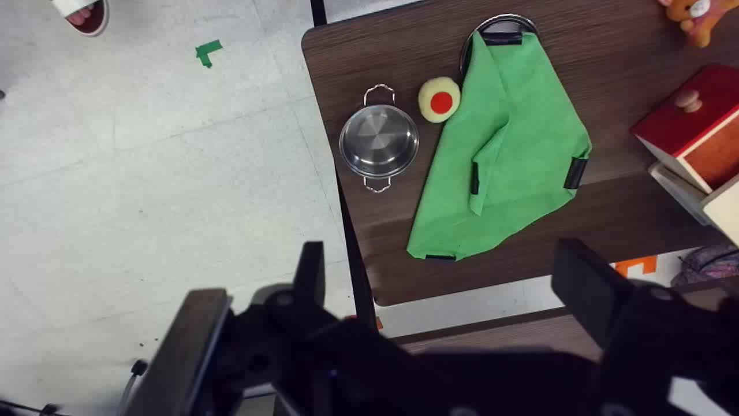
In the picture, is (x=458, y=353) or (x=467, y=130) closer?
(x=458, y=353)

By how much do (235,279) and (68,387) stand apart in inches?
44.34

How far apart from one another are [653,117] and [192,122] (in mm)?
1217

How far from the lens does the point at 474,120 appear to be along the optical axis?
1.843 feet

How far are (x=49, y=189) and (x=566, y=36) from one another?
1.64m

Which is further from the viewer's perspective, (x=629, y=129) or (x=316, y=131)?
(x=316, y=131)

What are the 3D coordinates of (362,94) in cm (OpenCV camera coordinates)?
(-1.2, -14.9, 54.7)

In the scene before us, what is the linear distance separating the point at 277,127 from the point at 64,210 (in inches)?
33.11

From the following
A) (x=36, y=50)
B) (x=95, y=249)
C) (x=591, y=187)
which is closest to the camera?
(x=591, y=187)

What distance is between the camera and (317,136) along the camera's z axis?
4.497 feet

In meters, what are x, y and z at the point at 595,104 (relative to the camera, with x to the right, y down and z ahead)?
(0.297, -0.140, 0.563)

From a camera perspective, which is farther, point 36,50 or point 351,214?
point 36,50

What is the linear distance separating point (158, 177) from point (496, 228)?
47.32 inches

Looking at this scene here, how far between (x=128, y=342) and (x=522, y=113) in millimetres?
1952

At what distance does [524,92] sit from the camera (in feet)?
1.80

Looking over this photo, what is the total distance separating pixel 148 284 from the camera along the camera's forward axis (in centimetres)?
168.8

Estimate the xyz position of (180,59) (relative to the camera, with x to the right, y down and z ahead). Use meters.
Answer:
(-0.554, -0.434, 1.226)

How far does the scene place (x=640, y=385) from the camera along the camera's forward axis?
0.08 m

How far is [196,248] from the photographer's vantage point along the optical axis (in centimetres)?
159.5

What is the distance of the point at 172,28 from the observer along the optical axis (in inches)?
46.44

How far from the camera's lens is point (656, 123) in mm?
556

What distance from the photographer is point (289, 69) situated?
125.0cm

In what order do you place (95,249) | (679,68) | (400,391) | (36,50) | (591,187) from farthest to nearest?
(95,249) > (36,50) > (591,187) > (679,68) > (400,391)
